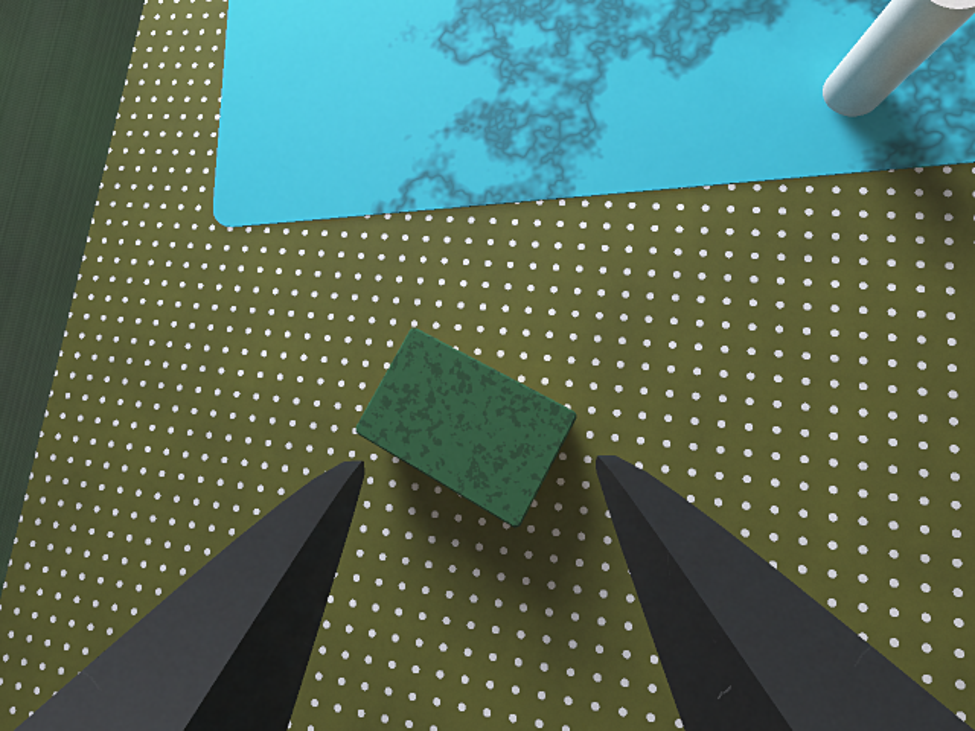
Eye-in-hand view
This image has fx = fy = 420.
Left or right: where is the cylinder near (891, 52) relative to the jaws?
right
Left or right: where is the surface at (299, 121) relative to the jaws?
left
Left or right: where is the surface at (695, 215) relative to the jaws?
right
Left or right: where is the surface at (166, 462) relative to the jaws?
left
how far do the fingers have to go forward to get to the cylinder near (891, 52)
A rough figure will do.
11 cm
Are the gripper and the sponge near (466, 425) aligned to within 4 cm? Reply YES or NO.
YES
